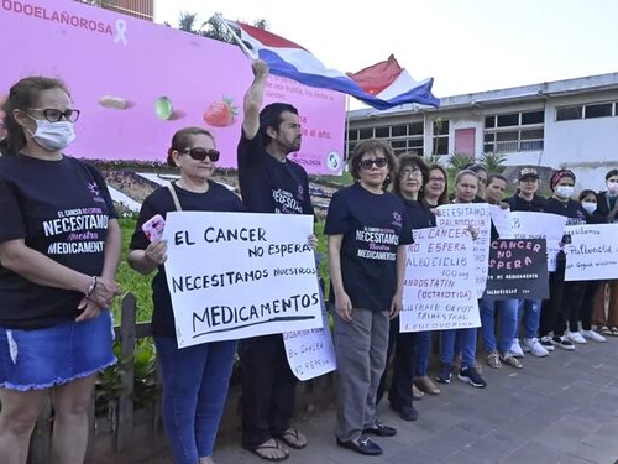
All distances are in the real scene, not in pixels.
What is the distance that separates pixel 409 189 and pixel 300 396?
5.33 ft

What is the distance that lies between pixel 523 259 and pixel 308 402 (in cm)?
245

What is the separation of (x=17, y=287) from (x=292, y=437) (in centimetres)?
192

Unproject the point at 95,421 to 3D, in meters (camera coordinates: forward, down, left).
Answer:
(2.83, 0.94, 1.06)

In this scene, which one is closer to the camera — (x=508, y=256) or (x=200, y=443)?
(x=200, y=443)

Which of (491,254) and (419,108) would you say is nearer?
(491,254)

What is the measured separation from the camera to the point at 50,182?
2229 millimetres

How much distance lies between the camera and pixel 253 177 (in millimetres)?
3184

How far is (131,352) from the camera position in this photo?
9.52ft

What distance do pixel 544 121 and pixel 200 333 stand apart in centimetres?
2424

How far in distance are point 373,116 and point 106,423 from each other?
26150mm

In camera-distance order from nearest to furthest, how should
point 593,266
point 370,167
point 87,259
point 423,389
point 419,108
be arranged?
point 87,259 → point 370,167 → point 423,389 → point 593,266 → point 419,108

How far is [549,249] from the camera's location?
555 cm

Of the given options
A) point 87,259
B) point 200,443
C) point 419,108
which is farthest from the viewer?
point 419,108

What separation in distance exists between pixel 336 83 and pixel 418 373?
135 inches

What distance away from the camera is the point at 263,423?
10.8 ft

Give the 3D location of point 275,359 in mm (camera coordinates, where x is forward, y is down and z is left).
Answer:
(3306, 746, 198)

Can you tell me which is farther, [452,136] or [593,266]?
[452,136]

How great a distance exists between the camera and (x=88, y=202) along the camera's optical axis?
231 centimetres

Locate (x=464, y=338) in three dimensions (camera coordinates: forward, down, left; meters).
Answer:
(4.71, 0.90, -1.31)

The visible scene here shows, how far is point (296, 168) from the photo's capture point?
3.37m

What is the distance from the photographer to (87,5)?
6.84 metres

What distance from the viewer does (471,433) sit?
12.3ft
